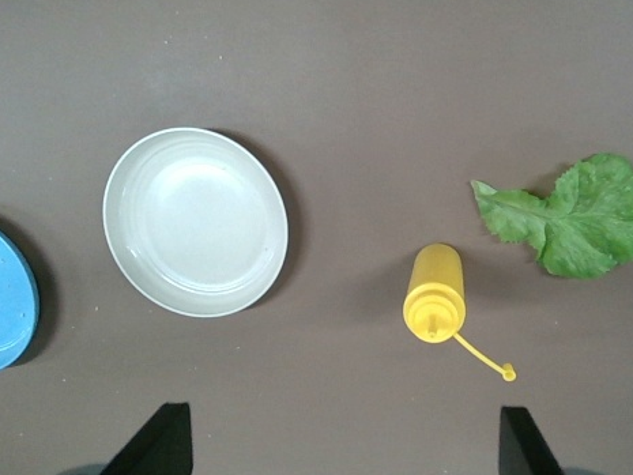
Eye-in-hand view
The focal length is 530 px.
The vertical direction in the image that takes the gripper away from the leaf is down.
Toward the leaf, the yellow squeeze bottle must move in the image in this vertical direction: up.
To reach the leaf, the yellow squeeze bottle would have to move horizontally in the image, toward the right.
